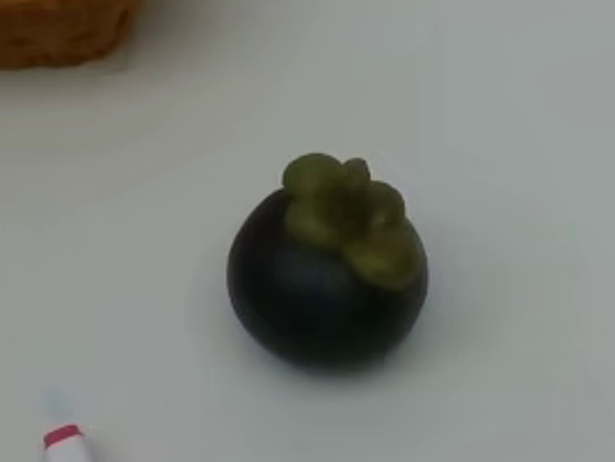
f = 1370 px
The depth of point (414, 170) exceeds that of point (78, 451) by 3 in.
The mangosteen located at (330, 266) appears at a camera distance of 16 in.
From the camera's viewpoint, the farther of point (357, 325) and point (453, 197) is point (453, 197).
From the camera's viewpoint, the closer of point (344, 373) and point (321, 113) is point (344, 373).
